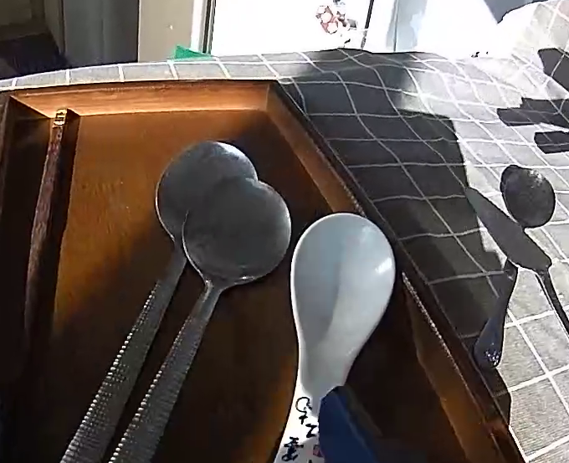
Less than 7.7 cm from the camera: is that where pixel 275,393 is? Answer yes or no.
No
Give the 3D distance separating the wooden tray at 413,361 and pixel 75,148.
20.1 cm
How far into the scene is the wooden tray at 413,361, counting from the camera?
19.5 cm
which is nearer, pixel 129,192 or pixel 140,129
Pixel 129,192
